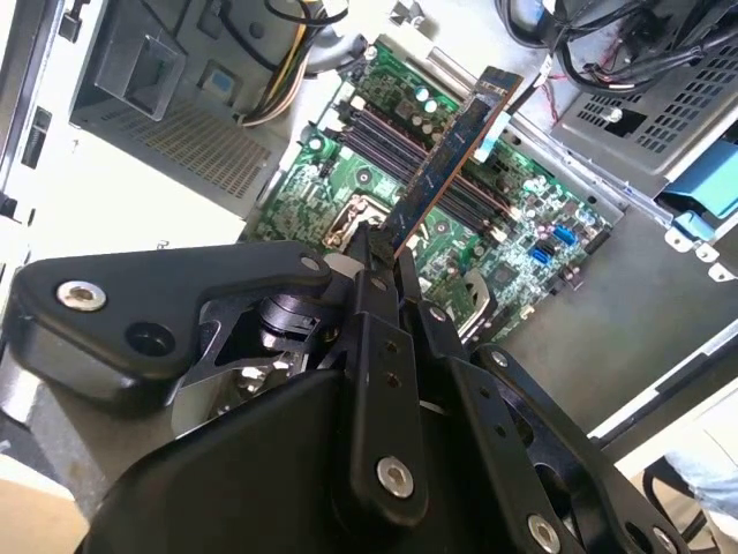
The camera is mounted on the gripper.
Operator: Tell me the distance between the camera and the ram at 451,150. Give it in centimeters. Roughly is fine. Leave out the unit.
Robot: 15
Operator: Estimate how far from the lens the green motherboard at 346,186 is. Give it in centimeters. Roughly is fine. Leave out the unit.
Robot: 35
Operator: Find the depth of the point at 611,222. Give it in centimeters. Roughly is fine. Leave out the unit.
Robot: 38
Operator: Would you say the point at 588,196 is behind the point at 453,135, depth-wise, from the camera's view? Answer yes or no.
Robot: Yes.
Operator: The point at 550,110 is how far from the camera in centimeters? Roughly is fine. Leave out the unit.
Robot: 34
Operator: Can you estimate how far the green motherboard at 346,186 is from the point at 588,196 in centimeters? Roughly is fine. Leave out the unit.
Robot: 20
